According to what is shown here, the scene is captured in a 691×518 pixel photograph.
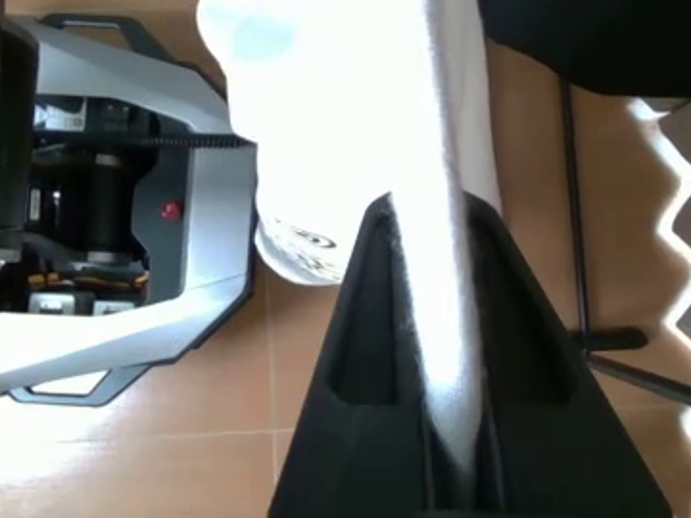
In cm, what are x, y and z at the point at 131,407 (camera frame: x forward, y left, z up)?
(118.4, 39.3, -27.5)

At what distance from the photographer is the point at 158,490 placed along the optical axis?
1184 mm

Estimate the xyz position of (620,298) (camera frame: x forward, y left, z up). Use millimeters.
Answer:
(1143, -522, -75)

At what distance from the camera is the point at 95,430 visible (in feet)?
3.882

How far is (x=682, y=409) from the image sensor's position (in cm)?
113.5

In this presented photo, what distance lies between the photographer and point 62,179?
1.022 meters

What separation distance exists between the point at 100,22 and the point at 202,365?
62.1 cm

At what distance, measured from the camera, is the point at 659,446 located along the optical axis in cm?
113.4

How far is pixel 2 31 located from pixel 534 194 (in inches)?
37.30

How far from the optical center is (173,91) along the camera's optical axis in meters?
0.943

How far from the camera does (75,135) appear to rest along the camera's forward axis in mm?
963

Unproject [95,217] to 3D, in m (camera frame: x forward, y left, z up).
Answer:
(1.002, 0.393, 0.066)

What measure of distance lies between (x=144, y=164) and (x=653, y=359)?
975 millimetres

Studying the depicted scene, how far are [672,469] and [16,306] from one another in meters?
1.173

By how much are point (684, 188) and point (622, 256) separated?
0.593ft

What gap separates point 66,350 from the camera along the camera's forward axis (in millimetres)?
907

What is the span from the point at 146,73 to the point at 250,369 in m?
0.557

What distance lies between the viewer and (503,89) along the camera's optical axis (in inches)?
45.88
